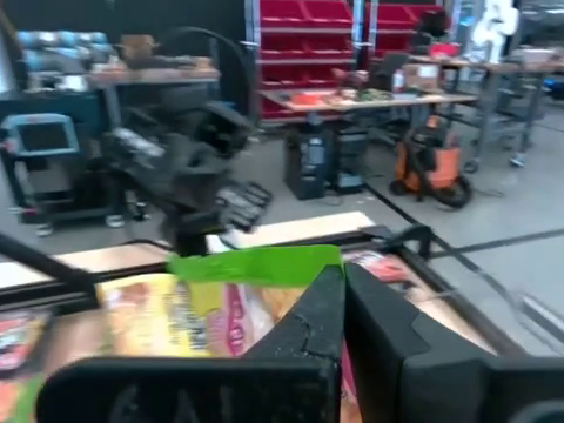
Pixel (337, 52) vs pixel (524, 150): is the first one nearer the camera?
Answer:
No.
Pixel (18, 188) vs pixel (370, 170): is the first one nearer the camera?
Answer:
Yes.
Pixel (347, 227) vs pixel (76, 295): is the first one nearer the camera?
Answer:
No.
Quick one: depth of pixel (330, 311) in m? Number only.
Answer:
0.07
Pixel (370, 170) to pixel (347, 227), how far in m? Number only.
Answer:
2.83
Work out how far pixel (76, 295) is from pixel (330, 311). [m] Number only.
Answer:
0.61
